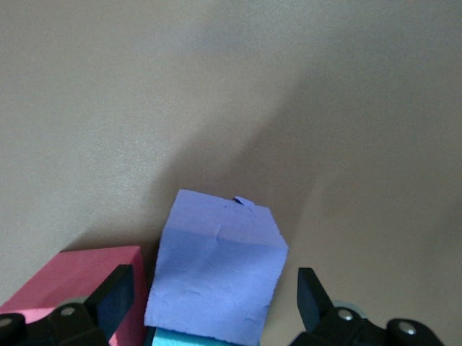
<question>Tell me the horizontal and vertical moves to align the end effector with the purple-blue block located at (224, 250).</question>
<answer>right: 6 mm / up: 28 mm</answer>
